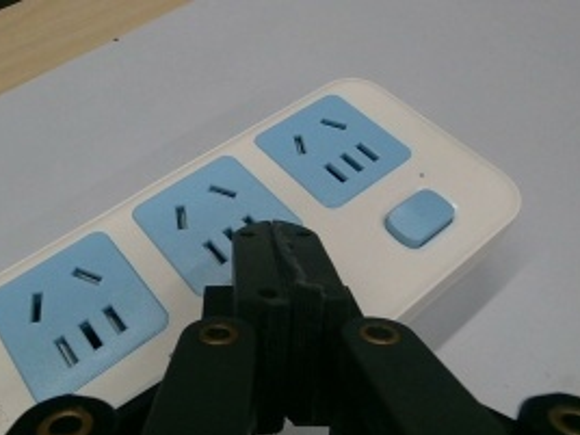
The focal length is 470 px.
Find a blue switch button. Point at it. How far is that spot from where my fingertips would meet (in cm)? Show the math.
Where the fingertips would meet: at (280, 268), depth ~ 11.2 cm
Blue switch button: at (420, 215), depth ~ 12.3 cm
Ahead = object depth - fingertip depth = 12.3 - 11.2 = 1.1 cm
Right of the fingertips ~ 3.8 cm
Down from the fingertips ~ -1.4 cm
Distance = sqrt(ahead**2 + right**2 + down**2) = sqrt(1.1**2 + 3.8**2 + (-1.4)**2) = 4.2 cm
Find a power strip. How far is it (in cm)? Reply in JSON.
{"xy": [347, 167], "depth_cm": 13.3}
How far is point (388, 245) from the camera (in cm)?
12.0
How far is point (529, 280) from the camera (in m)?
0.15
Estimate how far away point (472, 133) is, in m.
0.18
